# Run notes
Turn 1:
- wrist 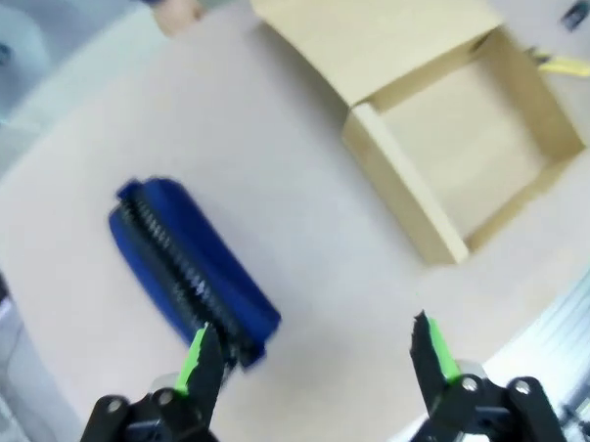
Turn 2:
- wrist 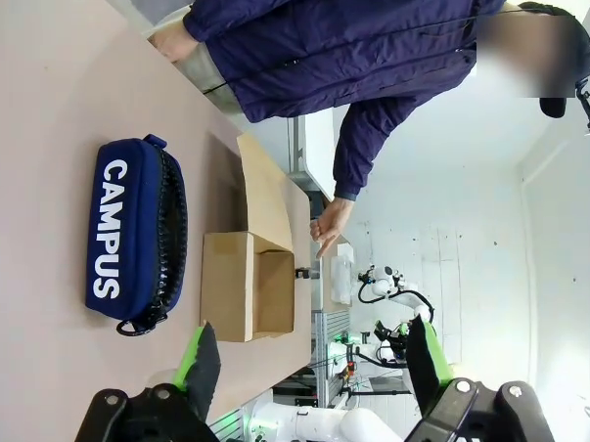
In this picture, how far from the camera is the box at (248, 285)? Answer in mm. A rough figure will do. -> 563
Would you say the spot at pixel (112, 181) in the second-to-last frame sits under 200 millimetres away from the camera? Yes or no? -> no
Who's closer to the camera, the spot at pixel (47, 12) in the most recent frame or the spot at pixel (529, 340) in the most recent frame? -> spot at pixel (47, 12) in the most recent frame
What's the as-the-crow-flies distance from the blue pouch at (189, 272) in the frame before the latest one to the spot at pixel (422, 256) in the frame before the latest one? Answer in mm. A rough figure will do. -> 258
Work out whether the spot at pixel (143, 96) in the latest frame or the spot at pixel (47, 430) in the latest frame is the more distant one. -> spot at pixel (143, 96) in the latest frame
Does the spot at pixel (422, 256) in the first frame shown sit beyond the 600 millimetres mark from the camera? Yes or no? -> no
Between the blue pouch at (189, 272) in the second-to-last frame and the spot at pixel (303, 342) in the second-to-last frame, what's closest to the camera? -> blue pouch at (189, 272) in the second-to-last frame
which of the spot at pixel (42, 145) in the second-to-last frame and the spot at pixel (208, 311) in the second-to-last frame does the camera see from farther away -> spot at pixel (42, 145) in the second-to-last frame
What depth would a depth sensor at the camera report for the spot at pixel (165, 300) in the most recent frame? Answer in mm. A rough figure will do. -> 353
